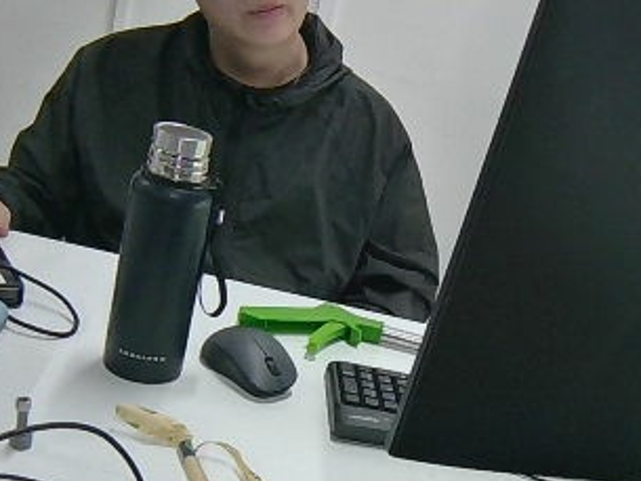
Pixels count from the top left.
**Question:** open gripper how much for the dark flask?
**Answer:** Approximately 0.070 m.

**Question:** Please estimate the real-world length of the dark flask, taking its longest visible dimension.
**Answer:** Approximately 0.231 m.

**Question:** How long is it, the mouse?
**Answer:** Approximately 0.094 m.

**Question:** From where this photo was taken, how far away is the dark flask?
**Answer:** Approximately 0.824 m.

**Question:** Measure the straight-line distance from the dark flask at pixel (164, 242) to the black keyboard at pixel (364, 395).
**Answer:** Approximately 0.235 m.

